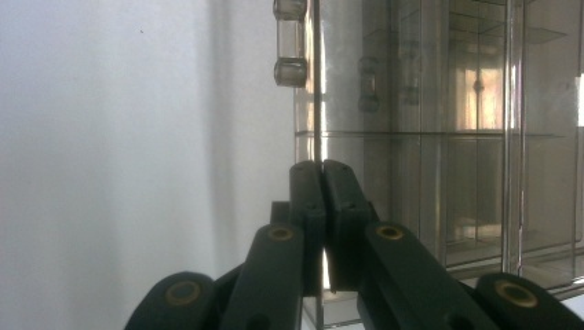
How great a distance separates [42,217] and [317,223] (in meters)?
0.166

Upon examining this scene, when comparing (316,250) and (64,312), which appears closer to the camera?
(316,250)

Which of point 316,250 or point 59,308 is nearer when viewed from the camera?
point 316,250

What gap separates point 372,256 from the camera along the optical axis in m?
0.066

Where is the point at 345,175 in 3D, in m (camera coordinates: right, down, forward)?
(0.016, 0.003, 0.092)

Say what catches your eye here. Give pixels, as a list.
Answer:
- latch (289, 70)
- box (446, 138)

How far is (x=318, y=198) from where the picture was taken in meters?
0.082

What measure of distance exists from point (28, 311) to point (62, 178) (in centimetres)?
7.5

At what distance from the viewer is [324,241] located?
0.082 metres

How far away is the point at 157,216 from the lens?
0.587 ft

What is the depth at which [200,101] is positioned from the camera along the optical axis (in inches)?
7.19

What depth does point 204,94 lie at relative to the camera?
0.183 meters

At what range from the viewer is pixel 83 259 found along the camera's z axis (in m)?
0.168

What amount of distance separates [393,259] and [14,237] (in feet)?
0.639

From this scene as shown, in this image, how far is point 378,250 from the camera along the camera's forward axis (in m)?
0.065

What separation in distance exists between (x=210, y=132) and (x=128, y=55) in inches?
2.43

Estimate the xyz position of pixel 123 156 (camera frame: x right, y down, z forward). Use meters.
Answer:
(-0.097, -0.005, 0.171)
